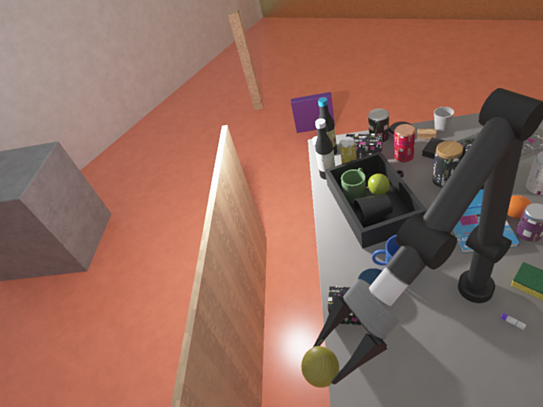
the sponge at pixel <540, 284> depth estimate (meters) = 0.95
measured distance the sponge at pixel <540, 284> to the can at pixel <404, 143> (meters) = 0.57
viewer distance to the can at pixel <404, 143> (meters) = 1.30
